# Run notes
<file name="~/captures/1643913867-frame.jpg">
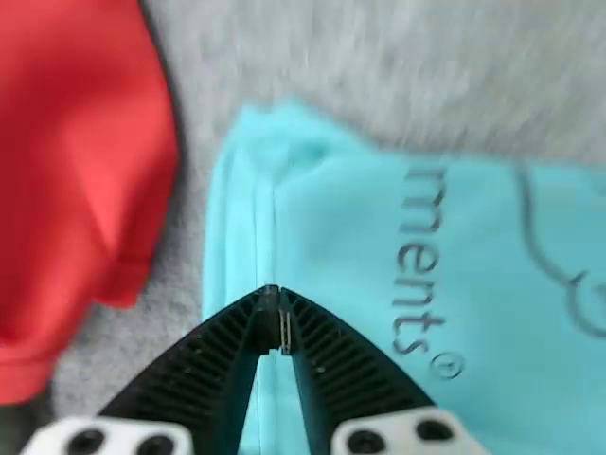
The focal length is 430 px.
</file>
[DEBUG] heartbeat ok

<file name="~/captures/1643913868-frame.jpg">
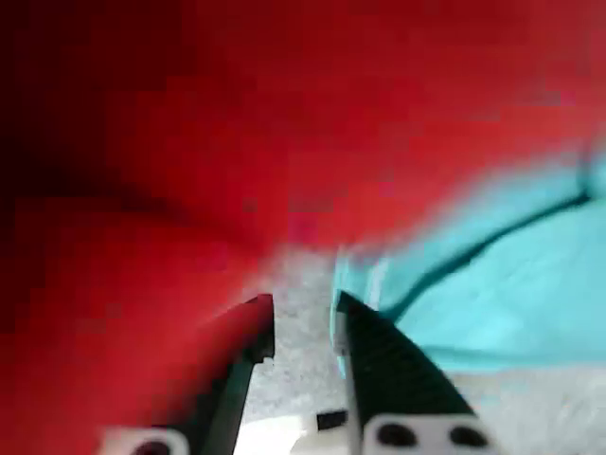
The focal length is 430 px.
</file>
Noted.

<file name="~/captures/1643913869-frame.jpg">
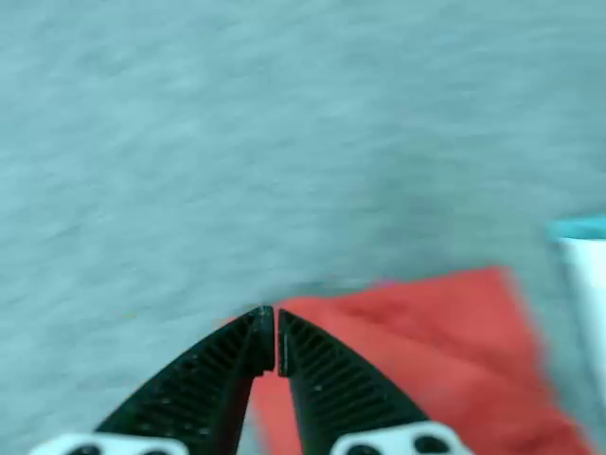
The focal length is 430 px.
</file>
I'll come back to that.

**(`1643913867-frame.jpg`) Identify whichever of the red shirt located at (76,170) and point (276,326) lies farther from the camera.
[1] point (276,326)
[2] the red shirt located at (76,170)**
[2] the red shirt located at (76,170)

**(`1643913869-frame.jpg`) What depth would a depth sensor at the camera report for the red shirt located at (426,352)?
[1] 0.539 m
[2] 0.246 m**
[2] 0.246 m

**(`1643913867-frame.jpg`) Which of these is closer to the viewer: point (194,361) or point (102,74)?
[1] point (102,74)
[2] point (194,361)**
[2] point (194,361)

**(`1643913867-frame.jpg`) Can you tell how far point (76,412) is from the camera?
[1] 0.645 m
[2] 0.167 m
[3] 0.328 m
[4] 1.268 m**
[2] 0.167 m

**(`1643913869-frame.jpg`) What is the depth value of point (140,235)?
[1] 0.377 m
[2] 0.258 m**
[2] 0.258 m

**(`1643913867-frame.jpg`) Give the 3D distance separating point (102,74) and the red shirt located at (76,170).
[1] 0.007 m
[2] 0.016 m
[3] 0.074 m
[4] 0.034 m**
[4] 0.034 m

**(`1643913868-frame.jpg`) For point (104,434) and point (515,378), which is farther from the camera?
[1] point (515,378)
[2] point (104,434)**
[1] point (515,378)

